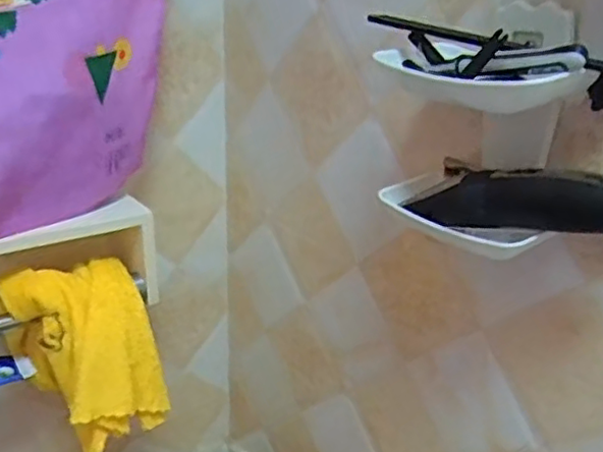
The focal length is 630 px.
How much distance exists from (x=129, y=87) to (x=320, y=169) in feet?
0.620

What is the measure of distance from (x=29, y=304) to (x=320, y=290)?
0.280 meters

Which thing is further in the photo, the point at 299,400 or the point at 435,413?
the point at 299,400

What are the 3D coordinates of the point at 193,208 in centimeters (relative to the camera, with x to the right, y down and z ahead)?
(-12.8, -1.9, 76.9)

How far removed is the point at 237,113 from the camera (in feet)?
2.396

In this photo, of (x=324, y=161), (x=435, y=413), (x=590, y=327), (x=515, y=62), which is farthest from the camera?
(x=324, y=161)

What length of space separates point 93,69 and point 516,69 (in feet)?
1.186

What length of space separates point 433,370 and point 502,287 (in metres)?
0.126

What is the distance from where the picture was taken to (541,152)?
1.434ft

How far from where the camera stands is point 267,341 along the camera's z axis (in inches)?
30.59

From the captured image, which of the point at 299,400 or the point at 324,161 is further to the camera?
the point at 299,400

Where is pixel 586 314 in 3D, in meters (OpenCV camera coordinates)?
(0.201, 0.062, 0.431)

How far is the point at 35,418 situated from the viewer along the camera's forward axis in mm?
725

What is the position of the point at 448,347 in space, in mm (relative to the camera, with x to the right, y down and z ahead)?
(130, 108, 544)

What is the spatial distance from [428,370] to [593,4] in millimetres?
327

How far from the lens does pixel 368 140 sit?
1.887ft

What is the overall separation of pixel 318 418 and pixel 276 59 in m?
0.400

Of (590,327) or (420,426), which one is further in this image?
(420,426)

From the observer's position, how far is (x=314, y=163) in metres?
0.641

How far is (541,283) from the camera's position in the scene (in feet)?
1.484

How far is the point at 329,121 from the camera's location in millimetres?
610

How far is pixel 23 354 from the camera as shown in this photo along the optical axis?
0.631 meters

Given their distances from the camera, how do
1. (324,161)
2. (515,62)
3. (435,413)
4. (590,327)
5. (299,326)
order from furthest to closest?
(299,326), (324,161), (435,413), (590,327), (515,62)
